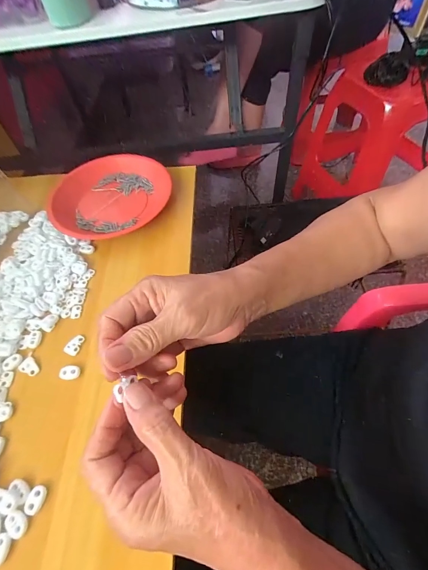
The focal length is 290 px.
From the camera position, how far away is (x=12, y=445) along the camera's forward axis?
297 mm

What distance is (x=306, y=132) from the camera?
1.110 m

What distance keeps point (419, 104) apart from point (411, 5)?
5.553 feet

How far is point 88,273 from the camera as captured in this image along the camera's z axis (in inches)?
16.21

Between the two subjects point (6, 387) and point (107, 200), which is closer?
point (6, 387)

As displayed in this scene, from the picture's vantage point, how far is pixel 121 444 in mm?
198

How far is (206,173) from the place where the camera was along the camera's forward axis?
1.320 m

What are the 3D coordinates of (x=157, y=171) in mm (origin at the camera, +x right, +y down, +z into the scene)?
(-97, -195, 504)

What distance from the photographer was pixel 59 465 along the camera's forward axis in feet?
0.948

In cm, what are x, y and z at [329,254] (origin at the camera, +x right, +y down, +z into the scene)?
(12.5, -3.4, 32.3)

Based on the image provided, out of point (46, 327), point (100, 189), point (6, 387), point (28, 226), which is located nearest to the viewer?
point (6, 387)

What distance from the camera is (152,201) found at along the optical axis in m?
0.481

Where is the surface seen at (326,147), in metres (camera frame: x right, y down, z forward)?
(0.446, -0.545, 1.178)

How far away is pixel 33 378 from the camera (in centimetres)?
33.6

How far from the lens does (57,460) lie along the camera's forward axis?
0.956 ft

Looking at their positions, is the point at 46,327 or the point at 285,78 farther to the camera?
the point at 285,78

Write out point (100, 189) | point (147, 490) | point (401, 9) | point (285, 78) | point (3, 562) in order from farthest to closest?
point (401, 9) > point (285, 78) > point (100, 189) > point (3, 562) > point (147, 490)

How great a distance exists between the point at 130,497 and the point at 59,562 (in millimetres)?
165

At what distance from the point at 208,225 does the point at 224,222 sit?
0.082m

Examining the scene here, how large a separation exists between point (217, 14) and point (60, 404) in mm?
609

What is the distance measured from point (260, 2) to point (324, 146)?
2.633ft

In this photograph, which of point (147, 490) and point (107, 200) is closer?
point (147, 490)

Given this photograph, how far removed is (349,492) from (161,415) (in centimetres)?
31.1
